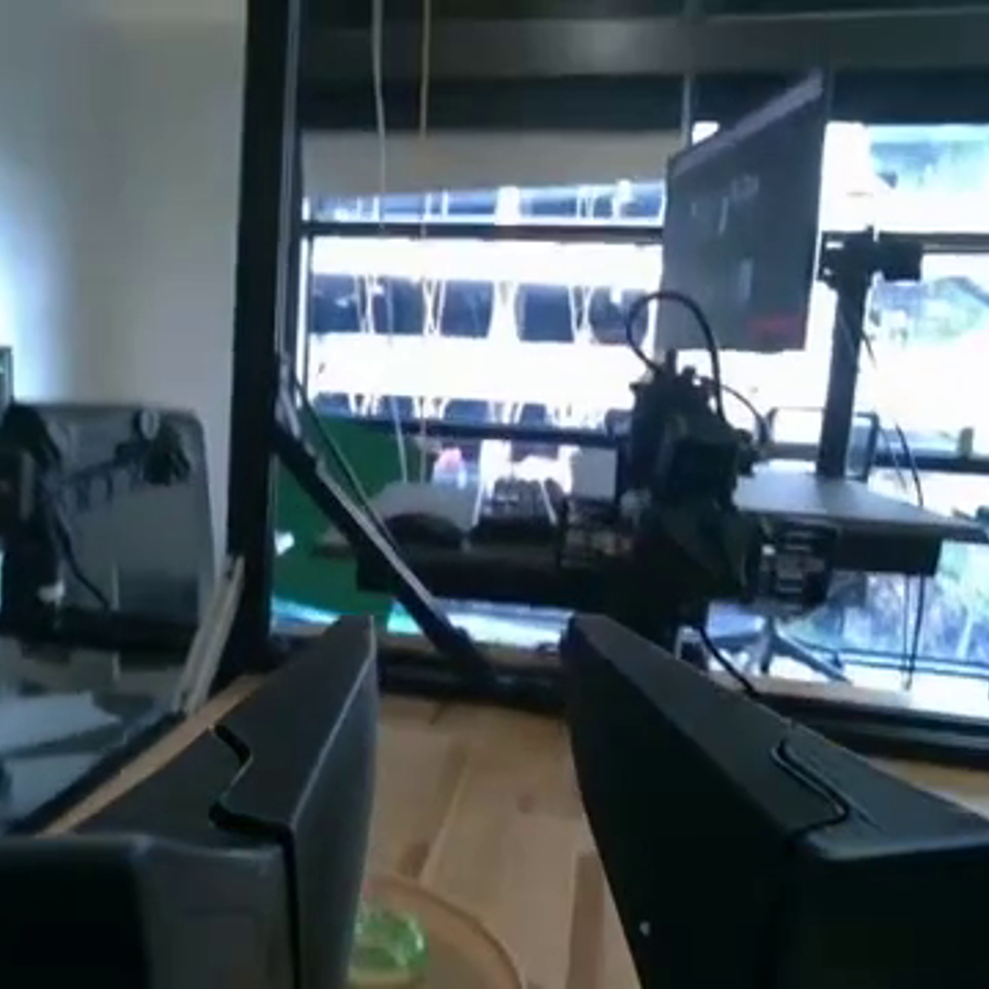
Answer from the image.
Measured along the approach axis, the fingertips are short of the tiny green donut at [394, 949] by 23cm.
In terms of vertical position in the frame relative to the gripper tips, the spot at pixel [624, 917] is further down.
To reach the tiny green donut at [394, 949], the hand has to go left.
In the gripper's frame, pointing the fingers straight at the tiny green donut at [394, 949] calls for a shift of 1cm to the left and 30cm down.
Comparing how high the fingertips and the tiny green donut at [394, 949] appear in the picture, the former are higher.
